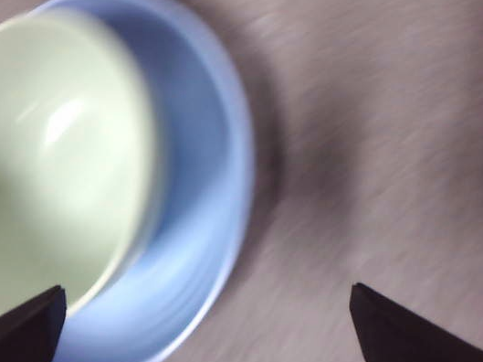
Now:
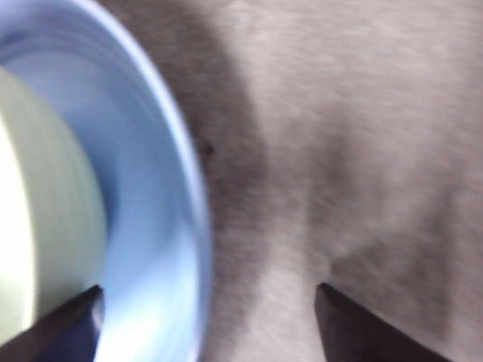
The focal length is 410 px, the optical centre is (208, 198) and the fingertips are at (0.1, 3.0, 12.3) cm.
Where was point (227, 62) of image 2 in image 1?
[256, 55]
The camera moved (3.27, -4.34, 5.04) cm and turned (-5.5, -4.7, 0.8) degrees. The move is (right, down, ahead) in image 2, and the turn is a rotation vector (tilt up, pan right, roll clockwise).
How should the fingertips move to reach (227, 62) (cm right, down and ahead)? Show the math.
Same point in image 1: (256, 55)
Lens distortion: small
Without the rotation = (256, 55) rotated by (5.5, 4.7, -0.8) degrees = (291, 6)
Parallax in x = 291 - 227 = 64 px
Pixels from centre = 291 - 208 = 83 px
Depth = (focal length * move right - pixels from centre * move ahead) / parallax = (410 * 3.27 - 83 * 5.04) / 64 = (1340.7 - 418.32) / 64 = 922.38 / 64 = 14.4 cm
Right of the camera = (x - centre x) * depth / focal length = (227 - 208) * 14.4 / 410 = 0.7 cm
Down from the camera = (y - centre y) * depth / focal length = (62 - 198) * 14.4 / 410 = -4.8 cm
From the fingertips = (right, down, depth) - fingertips = (0.7, -4.8, 14.4) - (0.1, 3.0, 12.3) = (0.6, -7.8, 2.1) cm
Between the fingers? no
